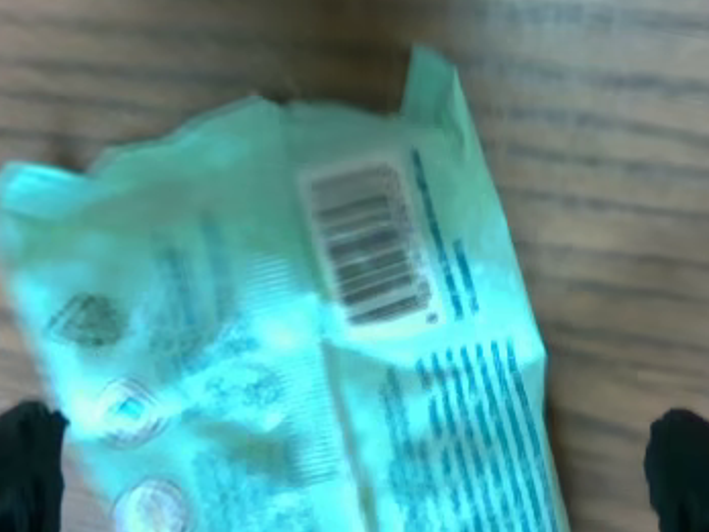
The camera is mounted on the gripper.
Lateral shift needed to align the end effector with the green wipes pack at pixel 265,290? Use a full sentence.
Seen from the wrist camera, the green wipes pack at pixel 265,290 is offset from the fingertips by 16 millimetres left.

